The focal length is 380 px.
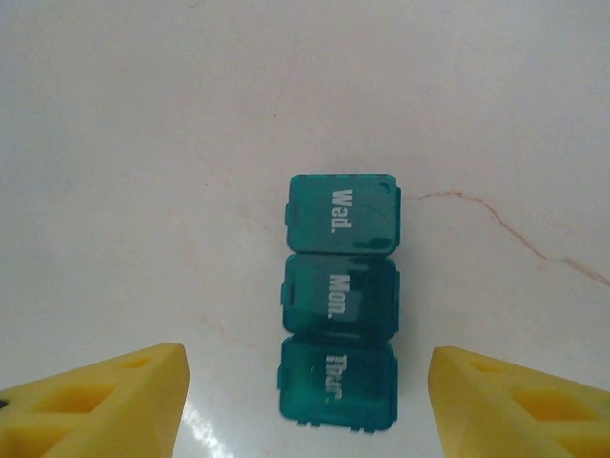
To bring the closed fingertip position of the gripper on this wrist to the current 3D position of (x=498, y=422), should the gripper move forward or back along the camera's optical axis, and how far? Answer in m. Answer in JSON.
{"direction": "back", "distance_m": 0.032}

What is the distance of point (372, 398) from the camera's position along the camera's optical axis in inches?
4.78

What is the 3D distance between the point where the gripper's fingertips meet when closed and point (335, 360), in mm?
34

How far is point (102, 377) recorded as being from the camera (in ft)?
0.239

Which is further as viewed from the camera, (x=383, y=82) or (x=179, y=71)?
(x=179, y=71)

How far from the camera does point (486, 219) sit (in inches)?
5.61

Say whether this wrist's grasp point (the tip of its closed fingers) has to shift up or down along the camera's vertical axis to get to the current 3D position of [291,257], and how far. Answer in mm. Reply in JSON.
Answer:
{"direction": "up", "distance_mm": 24}

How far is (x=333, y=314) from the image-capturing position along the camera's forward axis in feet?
0.415

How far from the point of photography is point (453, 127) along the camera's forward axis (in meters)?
0.149

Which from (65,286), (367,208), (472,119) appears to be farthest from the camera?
(65,286)

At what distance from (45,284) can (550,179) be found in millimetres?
228

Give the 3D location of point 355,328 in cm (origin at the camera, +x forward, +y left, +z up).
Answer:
(12.5, -1.7, -3.3)

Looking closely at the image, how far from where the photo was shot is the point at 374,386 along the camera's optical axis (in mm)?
122

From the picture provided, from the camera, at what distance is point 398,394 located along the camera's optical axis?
0.465ft

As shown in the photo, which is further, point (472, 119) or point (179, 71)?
point (179, 71)

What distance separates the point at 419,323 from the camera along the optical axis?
14.3cm

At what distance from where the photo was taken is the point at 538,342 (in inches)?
5.27

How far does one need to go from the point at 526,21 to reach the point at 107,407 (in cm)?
18.7

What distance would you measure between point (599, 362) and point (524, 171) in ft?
0.236

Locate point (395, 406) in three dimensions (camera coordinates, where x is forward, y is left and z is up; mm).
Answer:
(122, -30, -58)

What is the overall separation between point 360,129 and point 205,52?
8.6 centimetres

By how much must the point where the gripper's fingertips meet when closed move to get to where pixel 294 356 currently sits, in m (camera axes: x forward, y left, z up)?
(0.034, 0.004, -0.010)

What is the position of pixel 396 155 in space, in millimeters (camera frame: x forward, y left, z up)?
(153, -38, 30)

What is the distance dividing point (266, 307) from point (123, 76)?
0.136m

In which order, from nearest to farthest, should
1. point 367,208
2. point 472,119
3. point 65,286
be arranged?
1. point 367,208
2. point 472,119
3. point 65,286

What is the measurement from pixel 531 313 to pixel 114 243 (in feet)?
0.586
